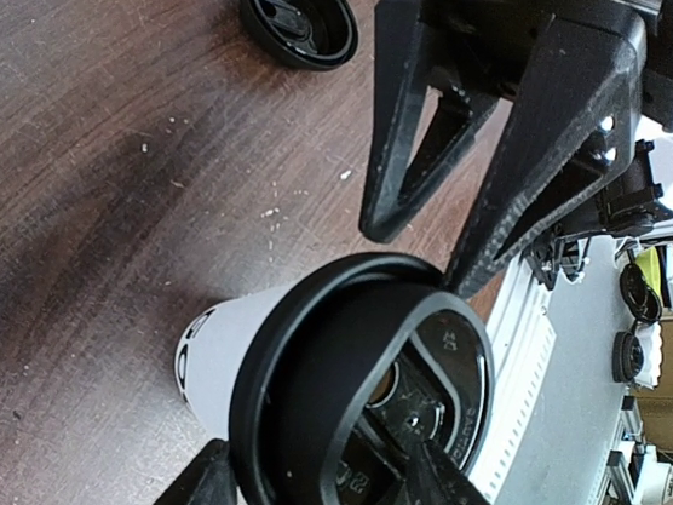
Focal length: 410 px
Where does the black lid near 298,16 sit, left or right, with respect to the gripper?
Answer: left
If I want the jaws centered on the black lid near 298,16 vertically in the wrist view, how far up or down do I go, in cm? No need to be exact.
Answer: up: 13 centimetres
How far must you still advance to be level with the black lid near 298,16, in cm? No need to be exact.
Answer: 22 centimetres
